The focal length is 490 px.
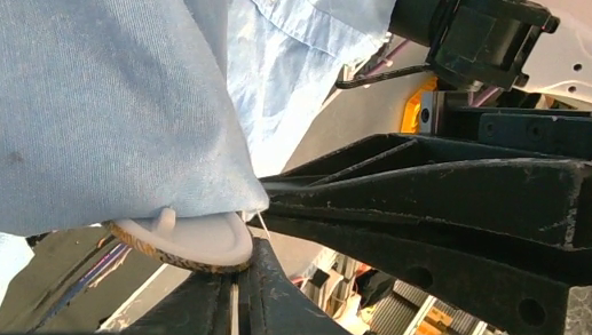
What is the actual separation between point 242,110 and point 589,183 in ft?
0.848

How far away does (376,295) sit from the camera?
1.570m

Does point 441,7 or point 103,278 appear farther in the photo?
point 441,7

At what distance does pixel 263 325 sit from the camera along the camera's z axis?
0.078 meters

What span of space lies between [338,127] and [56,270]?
369 mm

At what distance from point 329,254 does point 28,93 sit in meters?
0.785

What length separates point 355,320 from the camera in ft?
3.541

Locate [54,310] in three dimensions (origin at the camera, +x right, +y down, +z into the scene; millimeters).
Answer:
(-160, 95, 307)

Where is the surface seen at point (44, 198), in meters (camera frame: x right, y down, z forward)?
(-0.052, 0.006, 0.097)

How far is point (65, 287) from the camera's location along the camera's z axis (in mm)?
309

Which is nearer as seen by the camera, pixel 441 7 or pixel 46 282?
pixel 46 282

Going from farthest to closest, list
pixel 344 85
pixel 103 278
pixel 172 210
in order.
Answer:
pixel 344 85, pixel 103 278, pixel 172 210

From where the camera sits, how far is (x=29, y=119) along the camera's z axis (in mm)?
92

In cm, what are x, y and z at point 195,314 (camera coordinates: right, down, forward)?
(-1.7, 2.5, 8.2)

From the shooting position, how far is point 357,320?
1089 millimetres

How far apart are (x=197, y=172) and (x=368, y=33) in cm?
35.5

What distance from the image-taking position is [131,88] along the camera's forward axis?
10.5cm

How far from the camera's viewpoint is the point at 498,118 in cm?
16.5

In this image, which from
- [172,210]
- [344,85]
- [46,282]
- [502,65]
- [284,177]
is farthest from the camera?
[344,85]

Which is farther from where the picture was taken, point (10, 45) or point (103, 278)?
point (103, 278)

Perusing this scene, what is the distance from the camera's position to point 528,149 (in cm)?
15.4

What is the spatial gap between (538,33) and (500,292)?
1.094 ft

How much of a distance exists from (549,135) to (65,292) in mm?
293
